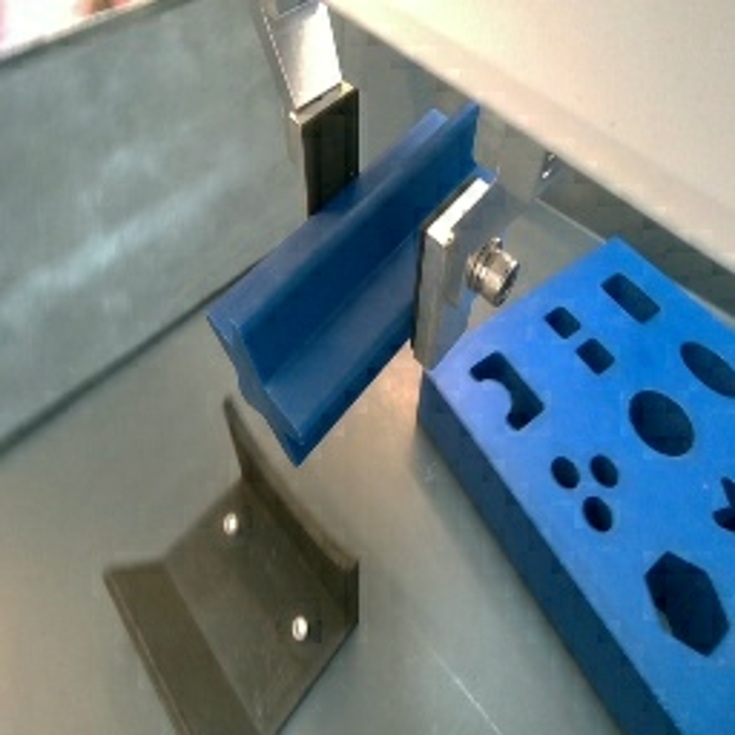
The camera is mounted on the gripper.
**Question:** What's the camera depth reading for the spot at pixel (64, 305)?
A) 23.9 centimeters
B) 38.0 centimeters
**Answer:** B

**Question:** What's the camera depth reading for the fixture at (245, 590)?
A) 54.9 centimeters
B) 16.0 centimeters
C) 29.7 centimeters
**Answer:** C

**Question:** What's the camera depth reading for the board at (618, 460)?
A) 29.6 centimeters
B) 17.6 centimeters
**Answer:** A

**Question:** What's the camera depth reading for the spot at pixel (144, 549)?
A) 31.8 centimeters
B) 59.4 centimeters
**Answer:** A

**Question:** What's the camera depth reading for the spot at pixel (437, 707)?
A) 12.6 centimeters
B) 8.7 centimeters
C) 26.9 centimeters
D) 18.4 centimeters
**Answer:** C

